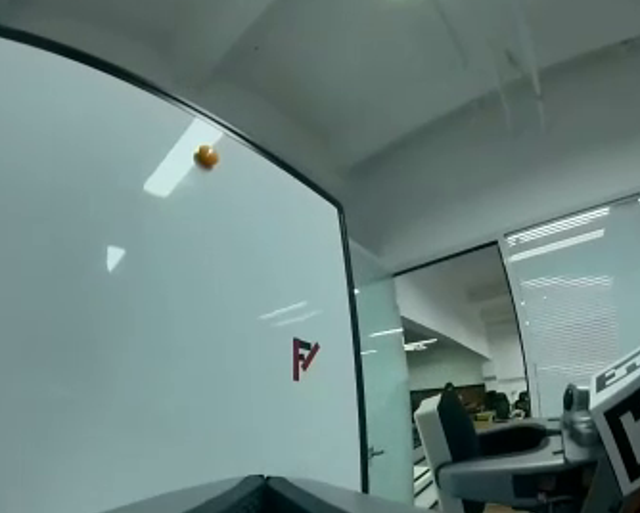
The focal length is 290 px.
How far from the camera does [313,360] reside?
1.264 feet

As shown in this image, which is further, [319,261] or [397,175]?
[397,175]

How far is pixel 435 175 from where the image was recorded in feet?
8.542

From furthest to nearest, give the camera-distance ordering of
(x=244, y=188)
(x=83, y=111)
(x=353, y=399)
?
(x=353, y=399)
(x=244, y=188)
(x=83, y=111)

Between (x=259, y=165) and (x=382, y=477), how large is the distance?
2.074 metres

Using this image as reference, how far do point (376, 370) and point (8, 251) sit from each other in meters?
2.119

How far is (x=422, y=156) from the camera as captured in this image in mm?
2720

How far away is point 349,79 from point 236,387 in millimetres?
2461

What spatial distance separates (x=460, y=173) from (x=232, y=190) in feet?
8.335

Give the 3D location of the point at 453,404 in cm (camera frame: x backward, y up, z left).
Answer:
(-21.0, -11.4, -11.4)

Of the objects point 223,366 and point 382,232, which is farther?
point 382,232

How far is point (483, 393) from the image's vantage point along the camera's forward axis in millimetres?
2380

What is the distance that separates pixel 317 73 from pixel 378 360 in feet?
7.127

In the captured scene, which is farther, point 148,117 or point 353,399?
point 353,399

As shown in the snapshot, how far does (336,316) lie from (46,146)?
43.7 centimetres

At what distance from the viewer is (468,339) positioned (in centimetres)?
256.5

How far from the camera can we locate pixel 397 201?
2.784 m

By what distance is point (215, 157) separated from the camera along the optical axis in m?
0.362

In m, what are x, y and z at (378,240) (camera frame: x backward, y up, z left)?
(-2.807, 0.160, -0.548)

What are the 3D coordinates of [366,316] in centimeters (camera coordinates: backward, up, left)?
(-213.2, -43.6, -35.5)

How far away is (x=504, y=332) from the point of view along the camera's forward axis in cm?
222.8

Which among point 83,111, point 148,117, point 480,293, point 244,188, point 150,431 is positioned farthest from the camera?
point 480,293

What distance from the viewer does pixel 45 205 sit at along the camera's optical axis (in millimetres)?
184
